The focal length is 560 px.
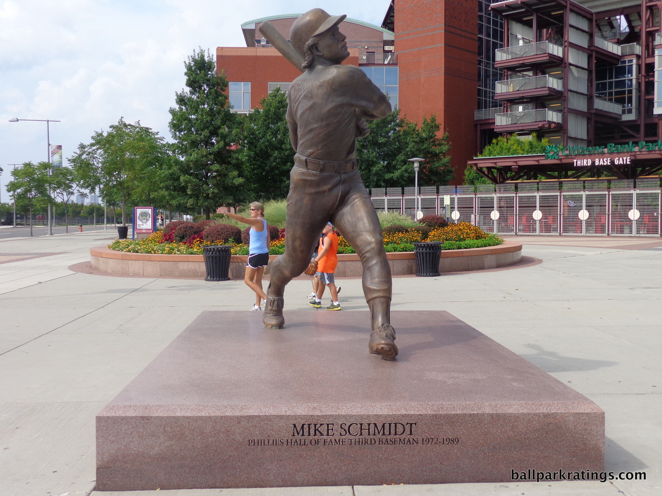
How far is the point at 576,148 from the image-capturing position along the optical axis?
114 ft

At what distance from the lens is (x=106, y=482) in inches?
121

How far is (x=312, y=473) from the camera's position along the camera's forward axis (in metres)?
3.11

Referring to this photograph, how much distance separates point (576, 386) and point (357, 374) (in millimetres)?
2274

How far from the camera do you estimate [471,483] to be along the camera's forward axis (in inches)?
122

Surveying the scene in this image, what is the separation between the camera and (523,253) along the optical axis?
19578mm

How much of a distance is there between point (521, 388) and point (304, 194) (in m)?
2.19

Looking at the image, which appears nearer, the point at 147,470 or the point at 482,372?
the point at 147,470

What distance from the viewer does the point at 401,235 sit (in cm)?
1530

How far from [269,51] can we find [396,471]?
49.6 m

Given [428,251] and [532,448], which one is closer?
[532,448]

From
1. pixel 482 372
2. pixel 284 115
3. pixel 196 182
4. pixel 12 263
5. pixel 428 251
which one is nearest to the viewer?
pixel 482 372

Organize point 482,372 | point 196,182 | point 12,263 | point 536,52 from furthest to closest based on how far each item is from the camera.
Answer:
point 536,52 > point 196,182 > point 12,263 > point 482,372

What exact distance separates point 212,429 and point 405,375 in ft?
4.26

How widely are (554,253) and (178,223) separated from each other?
1225cm

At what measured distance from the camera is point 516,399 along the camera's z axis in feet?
10.4

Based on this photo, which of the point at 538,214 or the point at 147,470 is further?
the point at 538,214

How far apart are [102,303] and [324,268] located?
394 cm

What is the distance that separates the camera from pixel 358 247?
4320 mm

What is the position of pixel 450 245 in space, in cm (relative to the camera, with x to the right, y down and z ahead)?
(318, -6, 1497)

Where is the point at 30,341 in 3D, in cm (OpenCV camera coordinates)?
(-360, 112, 673)

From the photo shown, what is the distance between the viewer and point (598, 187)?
30.0 metres

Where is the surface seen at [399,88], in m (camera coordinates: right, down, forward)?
(6.21, -14.59, 51.19)
